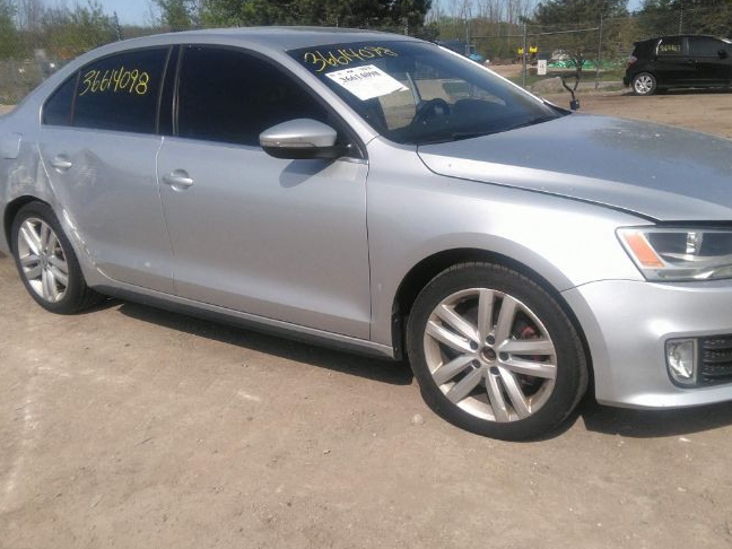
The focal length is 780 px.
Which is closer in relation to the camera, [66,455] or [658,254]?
[658,254]

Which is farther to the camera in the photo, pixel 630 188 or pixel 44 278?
pixel 44 278

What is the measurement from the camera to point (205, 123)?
3.93 meters

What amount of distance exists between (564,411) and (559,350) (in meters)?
0.26

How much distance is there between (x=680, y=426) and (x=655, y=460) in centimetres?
29

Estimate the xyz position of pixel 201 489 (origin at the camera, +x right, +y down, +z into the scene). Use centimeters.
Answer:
(-63, 82, 301)

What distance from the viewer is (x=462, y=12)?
193ft

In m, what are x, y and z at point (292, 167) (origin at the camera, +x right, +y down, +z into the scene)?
(-0.33, -0.48, 3.53)

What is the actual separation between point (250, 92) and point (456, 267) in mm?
1440

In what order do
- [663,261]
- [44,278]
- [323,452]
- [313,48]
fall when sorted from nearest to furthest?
1. [663,261]
2. [323,452]
3. [313,48]
4. [44,278]

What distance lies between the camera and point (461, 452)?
10.3 feet

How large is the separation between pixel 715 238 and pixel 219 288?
2305mm

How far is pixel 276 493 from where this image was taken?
295cm

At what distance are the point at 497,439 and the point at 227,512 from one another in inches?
43.6

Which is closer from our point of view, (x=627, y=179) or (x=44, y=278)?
(x=627, y=179)

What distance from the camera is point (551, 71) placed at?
2693 cm

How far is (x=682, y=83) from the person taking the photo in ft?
67.8

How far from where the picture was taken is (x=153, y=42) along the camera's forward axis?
14.1 ft

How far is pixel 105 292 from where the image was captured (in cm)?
462

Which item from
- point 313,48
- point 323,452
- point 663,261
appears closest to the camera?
point 663,261

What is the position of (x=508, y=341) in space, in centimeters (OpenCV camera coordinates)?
(56, 26, 303)

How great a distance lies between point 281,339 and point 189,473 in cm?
139

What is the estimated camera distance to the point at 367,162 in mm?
3323
